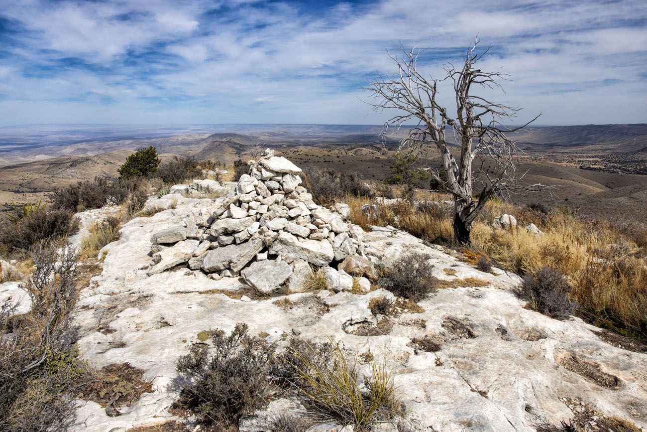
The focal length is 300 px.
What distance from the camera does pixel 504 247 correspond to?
6957 millimetres

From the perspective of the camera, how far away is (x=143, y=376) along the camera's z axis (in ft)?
9.92

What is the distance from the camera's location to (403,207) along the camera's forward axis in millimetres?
9711

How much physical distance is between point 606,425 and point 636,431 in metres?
0.18

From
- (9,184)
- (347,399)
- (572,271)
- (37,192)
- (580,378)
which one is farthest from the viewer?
(9,184)

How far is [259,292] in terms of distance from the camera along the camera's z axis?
16.7ft

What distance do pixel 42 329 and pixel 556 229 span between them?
1047 centimetres

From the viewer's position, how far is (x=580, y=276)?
5094 mm

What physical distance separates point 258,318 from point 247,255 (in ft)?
5.54

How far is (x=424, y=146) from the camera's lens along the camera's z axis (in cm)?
925

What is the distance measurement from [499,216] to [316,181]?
653cm

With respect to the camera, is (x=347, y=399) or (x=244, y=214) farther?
(x=244, y=214)

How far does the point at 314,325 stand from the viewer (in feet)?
13.2

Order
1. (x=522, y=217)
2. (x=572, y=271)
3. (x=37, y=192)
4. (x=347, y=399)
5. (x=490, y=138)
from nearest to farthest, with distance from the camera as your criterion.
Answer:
(x=347, y=399) < (x=572, y=271) < (x=490, y=138) < (x=522, y=217) < (x=37, y=192)

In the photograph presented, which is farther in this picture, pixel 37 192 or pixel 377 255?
pixel 37 192

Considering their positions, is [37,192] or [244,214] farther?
[37,192]

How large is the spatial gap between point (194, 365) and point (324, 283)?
8.70 feet

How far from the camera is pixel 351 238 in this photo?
6234 mm

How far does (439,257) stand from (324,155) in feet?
202

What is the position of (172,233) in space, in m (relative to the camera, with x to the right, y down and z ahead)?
(-3.28, 0.38, 6.51)

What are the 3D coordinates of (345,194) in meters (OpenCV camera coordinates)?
(0.89, -0.86, 12.04)

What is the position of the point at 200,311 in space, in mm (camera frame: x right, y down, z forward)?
(-1817, 1409, 4402)

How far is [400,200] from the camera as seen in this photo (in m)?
11.4
